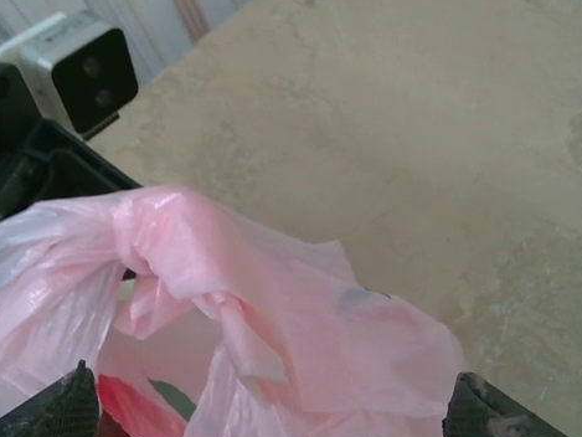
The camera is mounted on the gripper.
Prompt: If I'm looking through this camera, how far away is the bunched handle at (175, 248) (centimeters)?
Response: 13.4 centimeters from the camera.

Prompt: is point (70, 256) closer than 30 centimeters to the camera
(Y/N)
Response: Y

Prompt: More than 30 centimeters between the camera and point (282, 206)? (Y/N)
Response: Y

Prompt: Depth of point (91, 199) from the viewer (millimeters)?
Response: Roughly 147 millimeters from the viewpoint.

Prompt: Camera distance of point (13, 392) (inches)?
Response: Roughly 5.8 inches from the viewpoint.

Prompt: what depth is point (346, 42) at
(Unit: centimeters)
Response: Approximately 57.8 centimeters.

